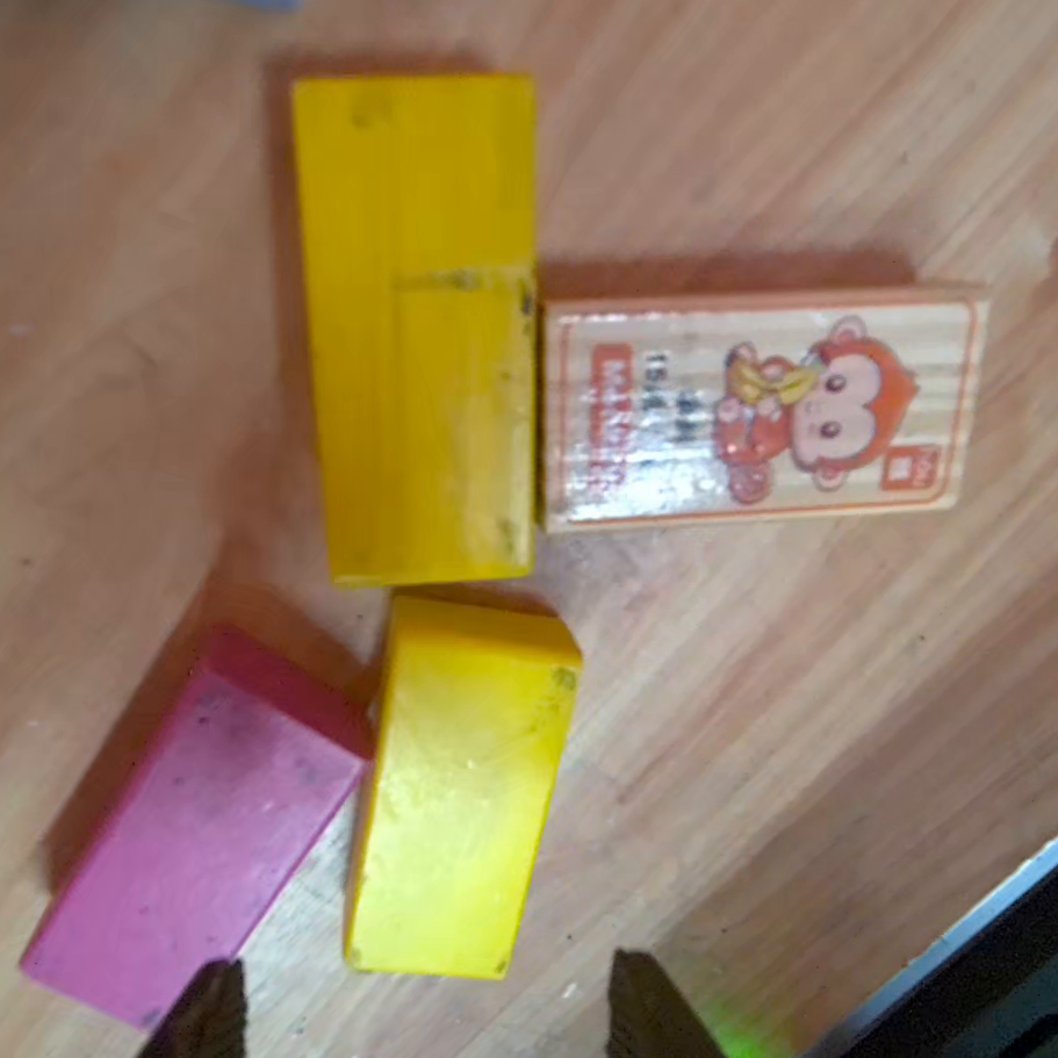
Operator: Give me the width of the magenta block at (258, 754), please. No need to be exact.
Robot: 3 cm
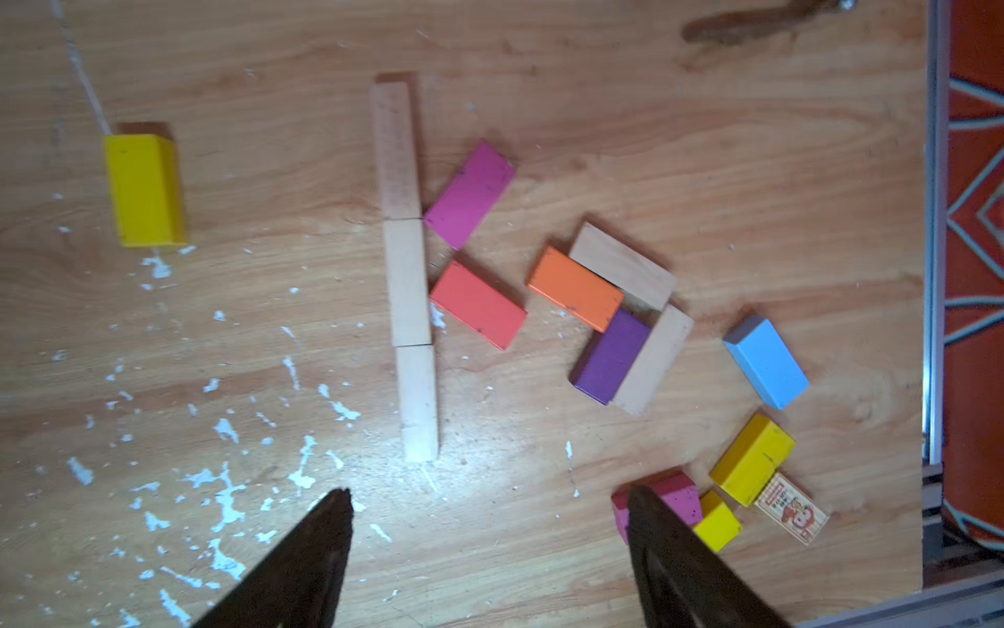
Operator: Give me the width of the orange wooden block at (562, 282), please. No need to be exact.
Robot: 3 cm
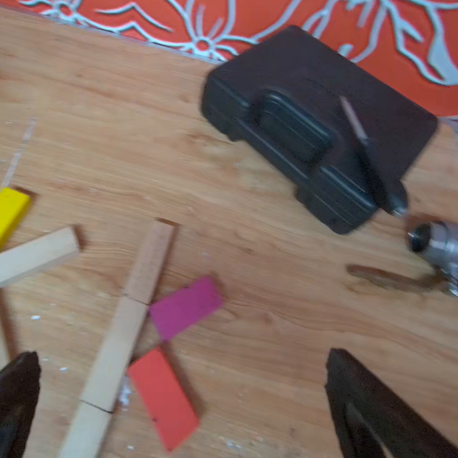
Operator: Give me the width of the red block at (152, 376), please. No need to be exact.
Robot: 3 cm
